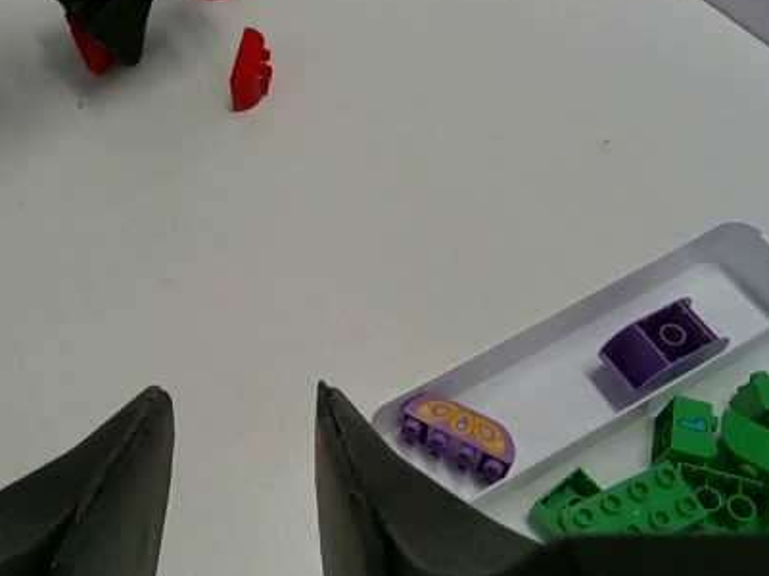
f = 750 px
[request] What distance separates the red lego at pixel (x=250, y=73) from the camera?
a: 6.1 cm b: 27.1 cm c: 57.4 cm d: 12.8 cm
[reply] c
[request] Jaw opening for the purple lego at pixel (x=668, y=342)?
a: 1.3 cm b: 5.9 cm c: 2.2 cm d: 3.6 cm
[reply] d
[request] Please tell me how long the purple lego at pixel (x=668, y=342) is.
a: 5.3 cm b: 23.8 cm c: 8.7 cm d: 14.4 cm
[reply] a
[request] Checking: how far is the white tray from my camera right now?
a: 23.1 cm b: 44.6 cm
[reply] b
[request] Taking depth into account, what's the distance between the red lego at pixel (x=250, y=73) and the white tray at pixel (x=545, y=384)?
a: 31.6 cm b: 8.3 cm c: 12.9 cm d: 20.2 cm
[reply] a
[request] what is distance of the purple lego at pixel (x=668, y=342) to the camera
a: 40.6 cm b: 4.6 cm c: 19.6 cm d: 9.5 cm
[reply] a
